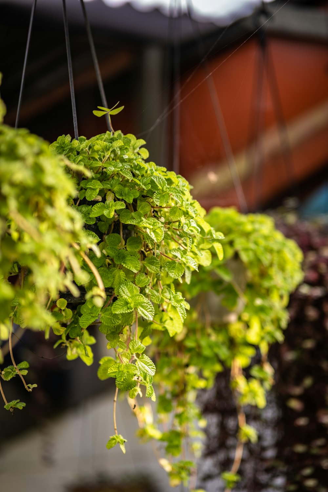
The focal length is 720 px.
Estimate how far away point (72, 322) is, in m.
0.77
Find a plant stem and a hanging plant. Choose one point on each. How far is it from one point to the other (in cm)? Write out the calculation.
Plant stem: pixel (13, 359), depth: about 76.9 cm
Hanging plant: pixel (134, 253), depth: about 75.2 cm
Gap across the image: about 17.2 cm
Depth gap = 76.9 - 75.2 = 1.7 cm
Total distance = sqrt(gap across the image^2 + depth gap^2) = sqrt(17.2^2 + 1.7^2) = 17.3 cm
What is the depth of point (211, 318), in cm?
111.3
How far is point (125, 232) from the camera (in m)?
0.78
